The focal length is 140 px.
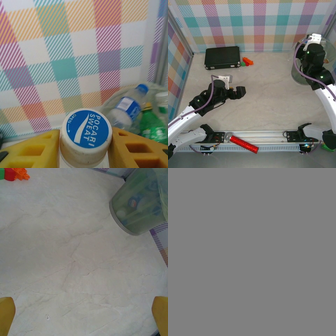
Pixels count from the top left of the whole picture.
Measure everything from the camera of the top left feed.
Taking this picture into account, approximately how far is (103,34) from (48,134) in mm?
450

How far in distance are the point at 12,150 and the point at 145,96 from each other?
367 millimetres

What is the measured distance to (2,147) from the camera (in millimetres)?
613

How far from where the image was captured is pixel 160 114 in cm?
36.7

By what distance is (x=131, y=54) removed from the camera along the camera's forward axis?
0.53 meters

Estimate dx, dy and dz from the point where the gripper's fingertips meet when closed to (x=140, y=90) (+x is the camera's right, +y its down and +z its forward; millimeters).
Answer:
(150, -19, 274)

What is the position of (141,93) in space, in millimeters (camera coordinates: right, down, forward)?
(150, 26, 360)

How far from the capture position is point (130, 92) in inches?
14.31

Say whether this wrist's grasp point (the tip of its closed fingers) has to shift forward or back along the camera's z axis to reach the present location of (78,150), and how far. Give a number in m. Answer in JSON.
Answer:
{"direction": "back", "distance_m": 0.023}

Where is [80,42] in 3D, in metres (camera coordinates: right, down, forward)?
(-0.012, -0.143, 0.478)

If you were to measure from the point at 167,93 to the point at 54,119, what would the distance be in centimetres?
48.7

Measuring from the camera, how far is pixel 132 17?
1.496 ft

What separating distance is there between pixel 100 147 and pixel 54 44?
44.4 cm

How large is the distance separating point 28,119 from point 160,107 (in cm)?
54.4

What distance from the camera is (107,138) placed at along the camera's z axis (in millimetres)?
76

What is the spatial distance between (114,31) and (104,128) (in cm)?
45.3

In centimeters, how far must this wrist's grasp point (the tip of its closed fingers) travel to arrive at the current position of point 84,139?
2.0

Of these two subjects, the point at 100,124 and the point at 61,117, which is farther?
the point at 61,117

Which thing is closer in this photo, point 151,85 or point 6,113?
point 151,85

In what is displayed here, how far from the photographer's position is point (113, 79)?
0.58 meters

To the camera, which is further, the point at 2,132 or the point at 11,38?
the point at 2,132

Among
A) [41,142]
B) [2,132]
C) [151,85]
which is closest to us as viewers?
[41,142]

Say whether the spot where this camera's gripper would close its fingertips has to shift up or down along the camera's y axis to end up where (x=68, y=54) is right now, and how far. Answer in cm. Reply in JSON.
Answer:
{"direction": "up", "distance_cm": 14.3}

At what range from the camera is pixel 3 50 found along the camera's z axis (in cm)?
45.3

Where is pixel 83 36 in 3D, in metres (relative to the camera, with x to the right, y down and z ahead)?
(-0.002, -0.161, 0.467)

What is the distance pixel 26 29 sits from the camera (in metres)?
0.43

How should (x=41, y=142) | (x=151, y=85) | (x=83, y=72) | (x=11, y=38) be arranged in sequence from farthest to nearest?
(x=83, y=72), (x=11, y=38), (x=151, y=85), (x=41, y=142)
